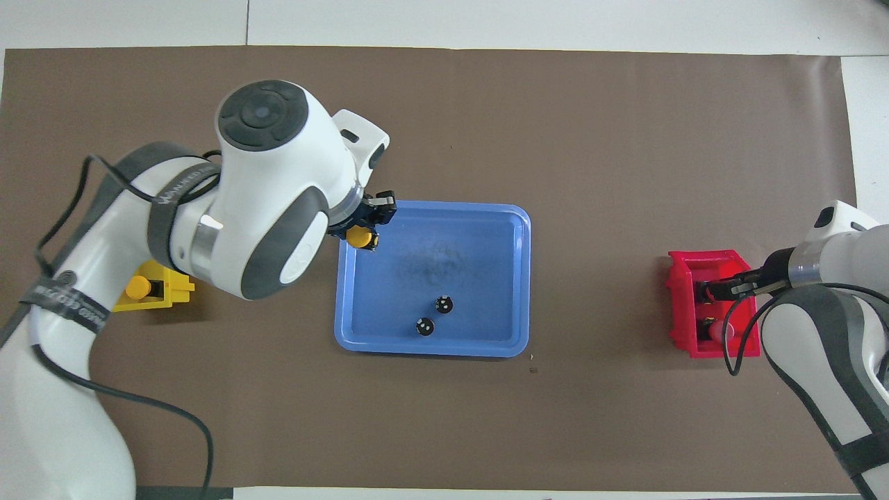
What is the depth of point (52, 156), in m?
0.88
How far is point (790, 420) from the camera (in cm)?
81.7
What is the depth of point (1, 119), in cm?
88.4
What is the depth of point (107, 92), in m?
0.89
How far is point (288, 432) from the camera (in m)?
0.82
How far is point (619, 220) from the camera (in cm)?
86.7
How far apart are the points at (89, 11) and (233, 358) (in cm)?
73.2
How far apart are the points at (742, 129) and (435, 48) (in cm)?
59.1
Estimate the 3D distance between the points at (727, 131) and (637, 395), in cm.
51.2
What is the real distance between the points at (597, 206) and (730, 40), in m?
0.42
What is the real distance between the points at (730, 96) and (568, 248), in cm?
42.3
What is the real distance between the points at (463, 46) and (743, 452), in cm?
88.0
